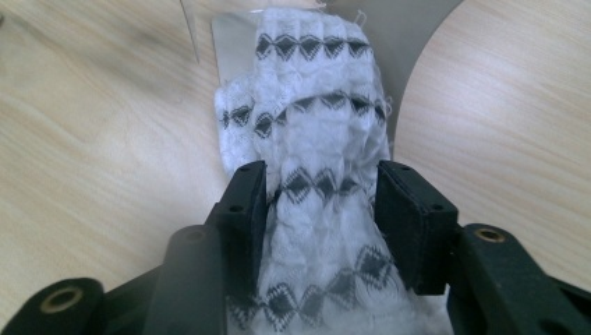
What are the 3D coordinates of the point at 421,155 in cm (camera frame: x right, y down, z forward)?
(7.3, -0.6, 17.3)

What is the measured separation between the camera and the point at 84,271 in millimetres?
132

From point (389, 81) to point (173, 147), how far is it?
11.7 cm

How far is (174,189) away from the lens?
152 millimetres

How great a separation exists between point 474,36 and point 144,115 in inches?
9.23

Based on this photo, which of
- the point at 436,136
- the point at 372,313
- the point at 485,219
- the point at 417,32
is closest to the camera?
the point at 372,313

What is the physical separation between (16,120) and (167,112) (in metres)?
0.078

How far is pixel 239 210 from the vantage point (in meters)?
0.076

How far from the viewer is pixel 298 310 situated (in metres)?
0.081

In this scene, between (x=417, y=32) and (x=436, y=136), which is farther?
(x=436, y=136)

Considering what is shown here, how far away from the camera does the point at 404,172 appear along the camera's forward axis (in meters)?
0.091

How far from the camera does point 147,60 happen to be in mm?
187

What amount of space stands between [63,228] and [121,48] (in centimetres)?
11.5

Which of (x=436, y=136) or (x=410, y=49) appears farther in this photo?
(x=436, y=136)

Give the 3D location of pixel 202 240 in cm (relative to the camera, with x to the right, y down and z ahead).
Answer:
(-2.0, 1.6, 6.7)

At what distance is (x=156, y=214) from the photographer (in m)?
0.146

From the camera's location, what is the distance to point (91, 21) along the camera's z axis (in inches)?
7.77
